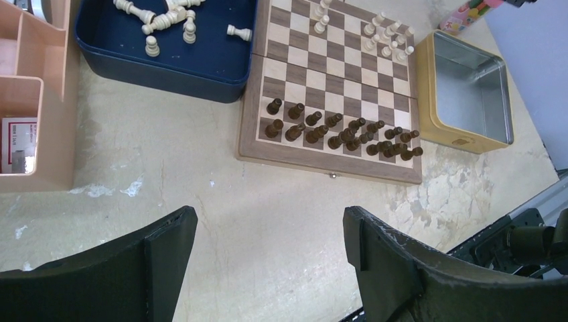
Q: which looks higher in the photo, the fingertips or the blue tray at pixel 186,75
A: the blue tray at pixel 186,75
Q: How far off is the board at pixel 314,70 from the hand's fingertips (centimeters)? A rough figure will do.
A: 32 cm
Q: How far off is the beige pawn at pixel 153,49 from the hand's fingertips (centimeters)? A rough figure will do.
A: 31 cm
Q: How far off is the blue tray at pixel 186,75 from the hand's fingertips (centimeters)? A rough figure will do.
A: 24 cm
